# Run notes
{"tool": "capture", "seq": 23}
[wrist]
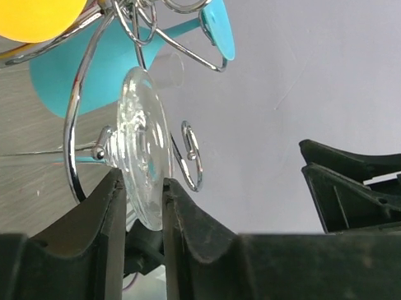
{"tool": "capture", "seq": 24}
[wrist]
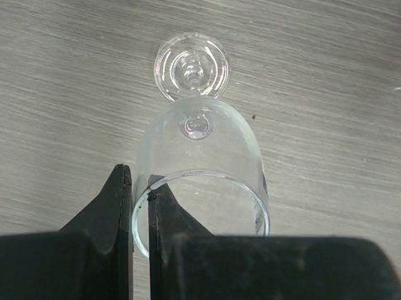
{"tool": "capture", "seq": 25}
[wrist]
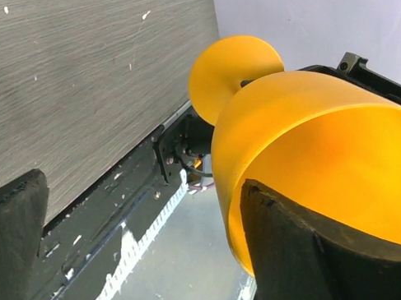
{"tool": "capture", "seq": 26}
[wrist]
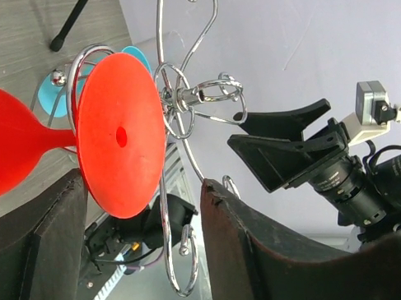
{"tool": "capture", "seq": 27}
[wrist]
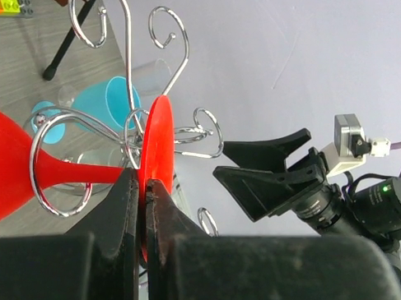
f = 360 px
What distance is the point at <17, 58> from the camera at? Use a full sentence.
The photo places the point at <17, 58> at a depth of 54.4 cm.
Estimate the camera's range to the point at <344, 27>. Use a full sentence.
Seen from the camera, the point at <344, 27> lies at a depth of 69.5 cm.
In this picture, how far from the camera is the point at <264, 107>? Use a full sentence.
Looking through the camera, the point at <264, 107> is about 80.5 cm away.
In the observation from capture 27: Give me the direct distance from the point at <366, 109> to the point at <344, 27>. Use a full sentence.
distance from the point at <366, 109> to the point at <344, 27> is roughly 16.7 cm
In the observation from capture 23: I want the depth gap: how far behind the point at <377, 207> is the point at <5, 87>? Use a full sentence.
Measured from the camera, the point at <5, 87> sits behind the point at <377, 207> by 7.4 cm.
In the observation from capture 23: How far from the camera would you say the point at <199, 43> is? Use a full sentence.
The point at <199, 43> has a depth from the camera of 78.0 cm.
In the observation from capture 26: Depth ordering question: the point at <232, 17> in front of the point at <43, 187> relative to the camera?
no
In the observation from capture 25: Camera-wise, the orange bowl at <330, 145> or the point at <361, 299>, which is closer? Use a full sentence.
Looking at the orange bowl at <330, 145> and the point at <361, 299>, what sits nearer the lens is the point at <361, 299>.
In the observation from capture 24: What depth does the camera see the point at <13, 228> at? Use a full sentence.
In camera coordinates, the point at <13, 228> has a depth of 38.0 cm.
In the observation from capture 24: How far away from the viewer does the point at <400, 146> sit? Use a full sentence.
The point at <400, 146> sits 37.4 cm from the camera.
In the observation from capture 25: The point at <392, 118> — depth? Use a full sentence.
The photo places the point at <392, 118> at a depth of 14.2 cm.
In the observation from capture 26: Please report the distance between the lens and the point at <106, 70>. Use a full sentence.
Looking through the camera, the point at <106, 70> is about 14.2 cm away.
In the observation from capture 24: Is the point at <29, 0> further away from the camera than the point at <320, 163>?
no
